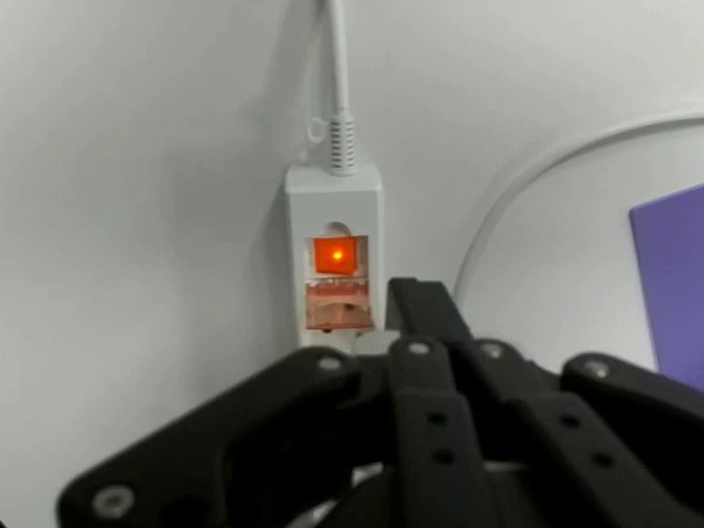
### Distance of the spot at (295, 365) from the lens? Report lengths in m.
0.120 m

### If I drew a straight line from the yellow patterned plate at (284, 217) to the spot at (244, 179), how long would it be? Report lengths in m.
no yellow patterned plate in this image

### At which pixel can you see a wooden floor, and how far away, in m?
not in frame

